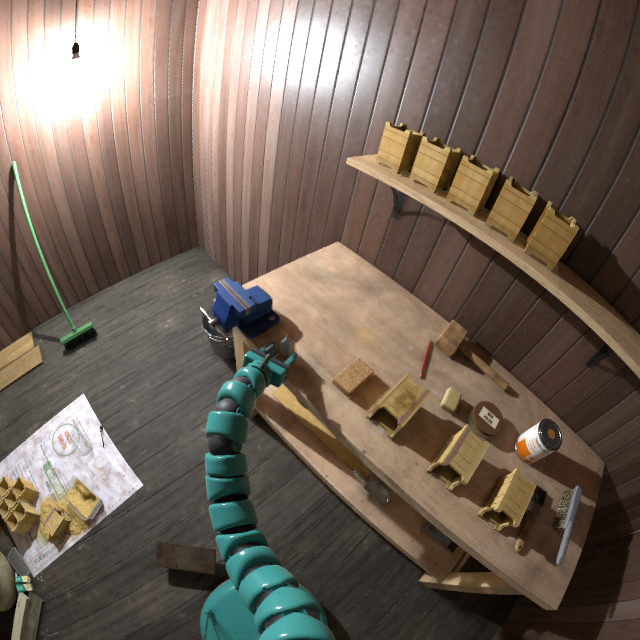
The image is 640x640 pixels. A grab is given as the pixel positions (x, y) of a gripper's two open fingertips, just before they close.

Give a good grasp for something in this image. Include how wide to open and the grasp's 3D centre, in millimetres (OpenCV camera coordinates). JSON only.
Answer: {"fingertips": [[342, 368], [363, 388]], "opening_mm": 87, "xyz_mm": [93, 166, 852]}

